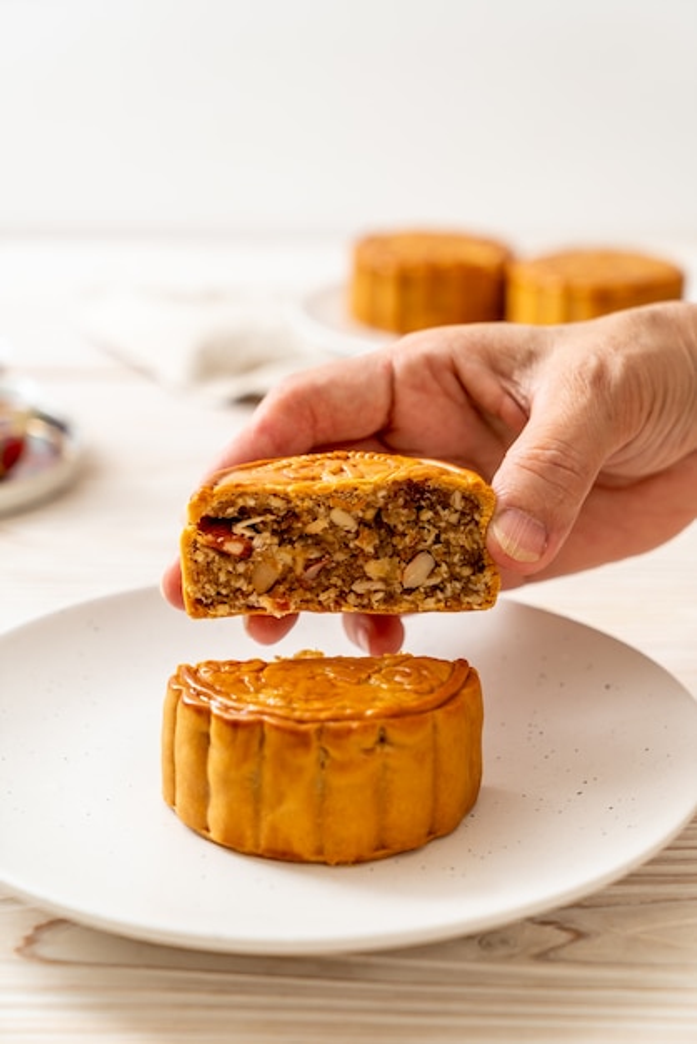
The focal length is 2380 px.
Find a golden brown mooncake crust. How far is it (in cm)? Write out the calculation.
Pixel: (322, 754)
Opposite edges: (162, 757), (479, 747)
Apparent size = √((479 − 162)² + (757 − 747)²) = 317 px
Real size ≈ 7.4 cm
Depth = focal length × real size ÷ apparent size = 2380 × 7.4 ÷ 317 = 55.6 cm
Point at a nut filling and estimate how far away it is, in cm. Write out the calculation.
Pixel: (340, 549)
Opposite edges: (184, 559), (484, 542)
Apparent size = √((484 − 184)² + (559 − 542)²) = 300 px
Real size ≈ 7.6 cm
Depth = focal length × real size ÷ apparent size = 2380 × 7.6 ÷ 300 = 60.3 cm
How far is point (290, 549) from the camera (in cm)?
60.3
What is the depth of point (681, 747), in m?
0.578
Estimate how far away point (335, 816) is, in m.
0.546
